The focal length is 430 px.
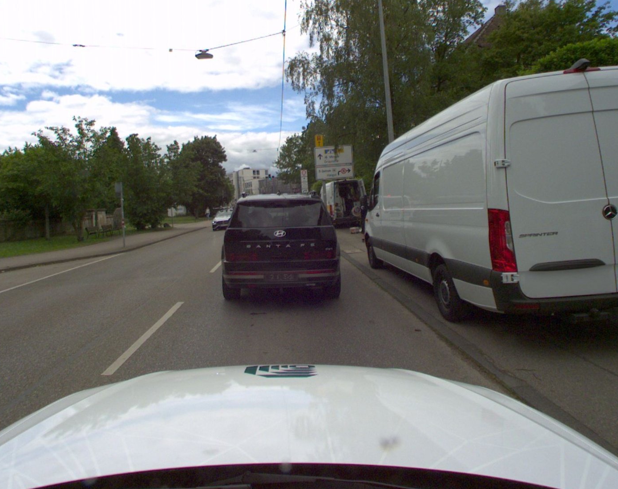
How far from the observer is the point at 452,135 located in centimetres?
493

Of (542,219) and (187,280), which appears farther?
(187,280)

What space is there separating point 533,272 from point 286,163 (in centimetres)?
6020

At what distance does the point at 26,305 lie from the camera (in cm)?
741

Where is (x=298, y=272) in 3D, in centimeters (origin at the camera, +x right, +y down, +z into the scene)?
(-17, 38, 628)

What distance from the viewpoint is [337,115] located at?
21771 mm

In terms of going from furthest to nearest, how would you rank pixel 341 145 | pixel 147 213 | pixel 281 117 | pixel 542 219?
pixel 147 213
pixel 341 145
pixel 281 117
pixel 542 219

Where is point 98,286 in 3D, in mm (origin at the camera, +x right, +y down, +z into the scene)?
(-4453, 858, 8891)

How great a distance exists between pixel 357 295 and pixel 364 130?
13801 millimetres

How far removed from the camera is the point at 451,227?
5.04m

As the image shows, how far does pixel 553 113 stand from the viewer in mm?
4104

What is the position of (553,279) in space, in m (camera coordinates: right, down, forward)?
(2.16, 0.28, 4.09)

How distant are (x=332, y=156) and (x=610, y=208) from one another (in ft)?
63.4

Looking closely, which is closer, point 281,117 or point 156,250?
point 156,250

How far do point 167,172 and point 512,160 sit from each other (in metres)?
30.6

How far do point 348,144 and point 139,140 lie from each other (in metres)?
15.3

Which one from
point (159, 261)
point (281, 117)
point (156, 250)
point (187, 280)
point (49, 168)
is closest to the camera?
point (187, 280)

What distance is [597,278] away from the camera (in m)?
4.17

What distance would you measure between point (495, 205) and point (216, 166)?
2257 inches

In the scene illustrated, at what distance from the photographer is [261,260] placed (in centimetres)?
624

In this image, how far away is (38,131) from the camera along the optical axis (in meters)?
20.0

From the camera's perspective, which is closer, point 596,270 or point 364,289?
point 596,270

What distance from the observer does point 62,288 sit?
29.6 feet
